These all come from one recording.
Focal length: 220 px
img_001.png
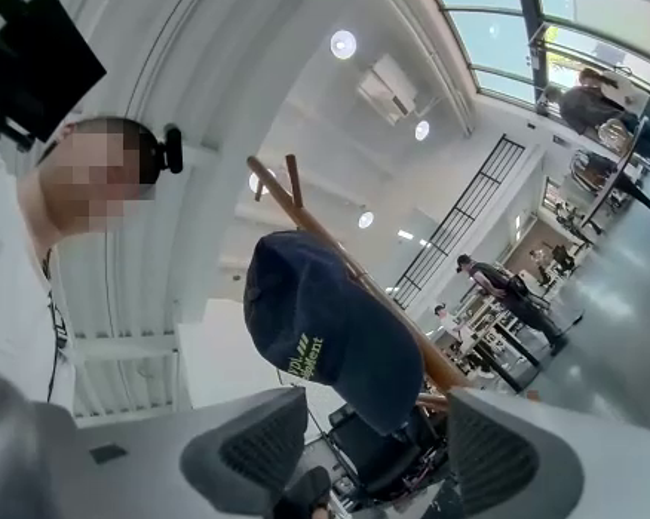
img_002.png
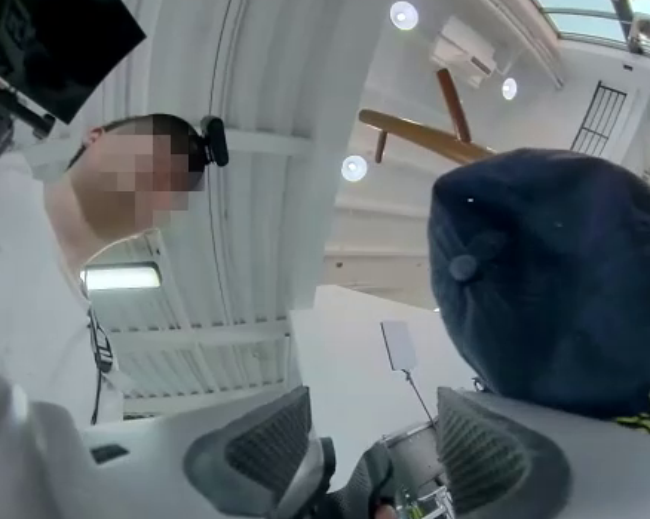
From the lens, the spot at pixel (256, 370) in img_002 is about 3.34 m away.
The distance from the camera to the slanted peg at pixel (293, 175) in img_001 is 0.42 m.
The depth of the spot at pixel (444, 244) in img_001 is 5.95 m.
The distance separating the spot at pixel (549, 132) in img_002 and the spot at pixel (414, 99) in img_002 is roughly 3.67 m.
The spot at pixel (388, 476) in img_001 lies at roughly 1.28 m from the camera.
